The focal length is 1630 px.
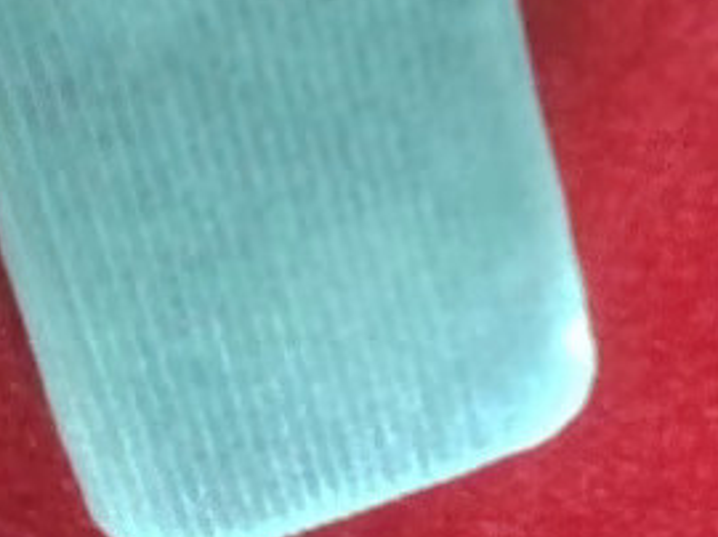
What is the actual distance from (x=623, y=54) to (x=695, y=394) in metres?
0.04

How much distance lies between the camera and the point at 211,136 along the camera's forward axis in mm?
151

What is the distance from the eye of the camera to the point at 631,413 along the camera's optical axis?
19.4cm

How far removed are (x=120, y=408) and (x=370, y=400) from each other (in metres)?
0.02

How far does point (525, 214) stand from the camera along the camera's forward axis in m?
0.16

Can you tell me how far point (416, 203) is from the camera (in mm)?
155

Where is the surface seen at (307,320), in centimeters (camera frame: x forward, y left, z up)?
(15.6, 0.5, -0.5)

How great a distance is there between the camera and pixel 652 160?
187 mm

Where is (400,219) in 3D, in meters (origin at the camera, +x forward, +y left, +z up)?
(0.155, -0.004, 0.005)

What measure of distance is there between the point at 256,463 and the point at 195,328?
0.01 meters

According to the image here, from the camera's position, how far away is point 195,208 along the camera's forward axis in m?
0.15

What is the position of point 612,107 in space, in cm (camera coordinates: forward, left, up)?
(18.5, -2.9, 1.8)

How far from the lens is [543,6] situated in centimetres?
18.1

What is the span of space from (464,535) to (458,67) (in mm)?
65

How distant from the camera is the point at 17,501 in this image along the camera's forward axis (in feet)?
0.60

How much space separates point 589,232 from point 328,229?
0.04 meters

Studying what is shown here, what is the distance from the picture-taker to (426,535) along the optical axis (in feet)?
0.63
